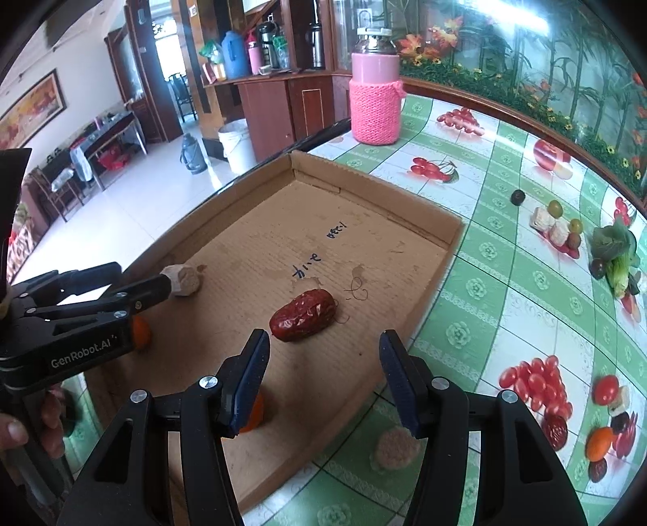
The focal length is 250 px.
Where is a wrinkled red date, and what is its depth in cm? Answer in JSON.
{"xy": [303, 314], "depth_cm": 15.1}
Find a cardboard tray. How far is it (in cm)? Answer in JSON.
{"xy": [404, 211], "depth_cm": 20.8}
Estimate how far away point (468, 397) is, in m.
0.07
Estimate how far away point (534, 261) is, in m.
0.19
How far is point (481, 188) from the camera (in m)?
0.27
